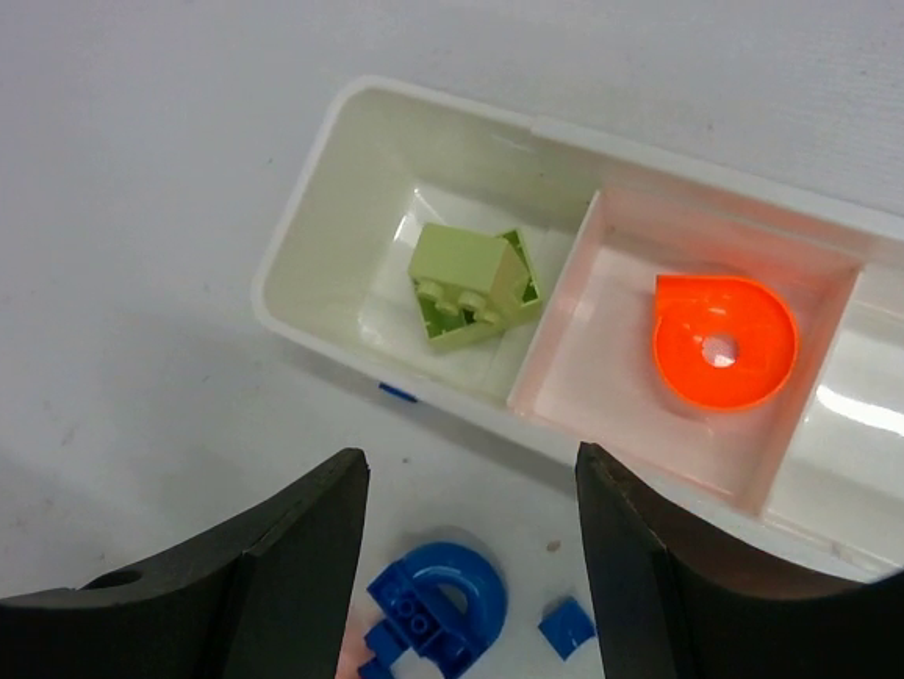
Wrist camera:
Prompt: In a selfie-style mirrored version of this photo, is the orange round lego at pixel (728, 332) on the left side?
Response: yes

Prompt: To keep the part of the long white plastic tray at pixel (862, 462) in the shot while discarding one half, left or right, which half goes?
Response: left

